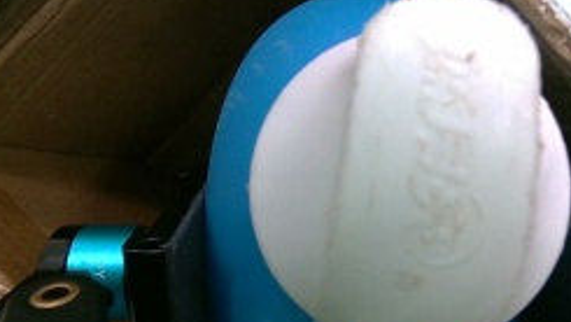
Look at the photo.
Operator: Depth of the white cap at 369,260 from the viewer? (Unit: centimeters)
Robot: 6.2 centimeters
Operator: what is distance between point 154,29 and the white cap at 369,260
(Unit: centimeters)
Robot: 9.9 centimeters
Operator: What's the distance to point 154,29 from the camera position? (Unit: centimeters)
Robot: 13.7 centimeters
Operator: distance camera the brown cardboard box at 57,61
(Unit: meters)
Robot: 0.112 meters
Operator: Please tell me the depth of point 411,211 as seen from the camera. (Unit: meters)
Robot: 0.060 meters
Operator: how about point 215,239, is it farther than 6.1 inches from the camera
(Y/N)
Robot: N
